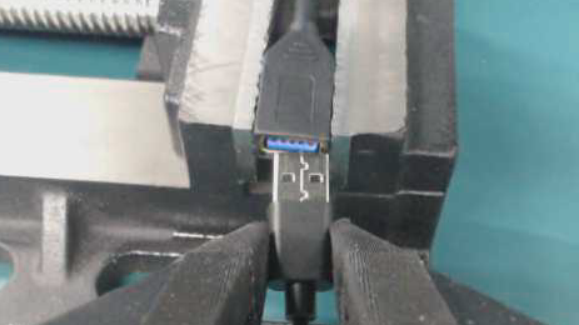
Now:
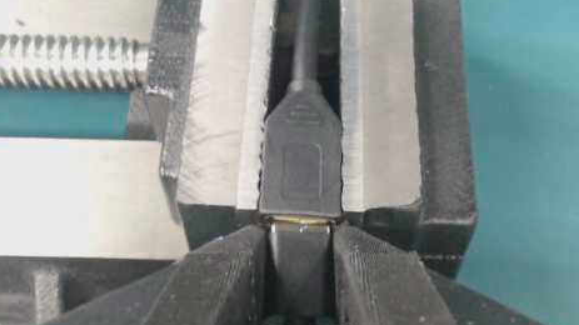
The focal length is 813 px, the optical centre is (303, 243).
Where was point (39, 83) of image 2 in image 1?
[58, 23]
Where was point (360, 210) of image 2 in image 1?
[348, 135]
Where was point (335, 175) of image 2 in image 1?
[326, 104]
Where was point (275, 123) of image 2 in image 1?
[274, 57]
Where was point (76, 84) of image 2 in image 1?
[93, 26]
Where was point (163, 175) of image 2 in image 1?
[167, 102]
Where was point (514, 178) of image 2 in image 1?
[502, 143]
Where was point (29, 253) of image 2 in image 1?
[39, 174]
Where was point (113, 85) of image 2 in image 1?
[126, 28]
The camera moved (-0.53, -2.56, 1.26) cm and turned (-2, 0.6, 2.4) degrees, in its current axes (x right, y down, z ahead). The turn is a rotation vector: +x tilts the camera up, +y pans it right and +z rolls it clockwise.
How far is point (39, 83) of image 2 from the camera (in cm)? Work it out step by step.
Match in image 1: (58, 23)
Lens distortion: small
Corrected for the turn = (58, 23) rotated by (2, -0.6, -2.4) degrees = (36, 2)
Disparity in y = 2 - 83 = -81 px
Pixels from centre = 2 - 243 = -241 px
Depth = (focal length * move down - pixels from centre * move ahead) / disparity = (813 * (-2.56) - (-241) * 1.26) / (-81) = (-2081.28 - (-303.66)) / (-81) = -1777.62 / (-81) = 21.9 cm
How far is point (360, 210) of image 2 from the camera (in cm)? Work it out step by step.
Match in image 1: (348, 135)
Lens distortion: small
Corrected for the turn = (348, 135) rotated by (2, -0.6, -2.4) degrees = (335, 104)
Disparity in y = 104 - 210 = -106 px
Pixels from centre = 104 - 243 = -139 px
Depth = (focal length * move down - pixels from centre * move ahead) / disparity = (813 * (-2.56) - (-139) * 1.26) / (-106) = (-2081.28 - (-175.14)) / (-106) = -1906.14 / (-106) = 18.0 cm
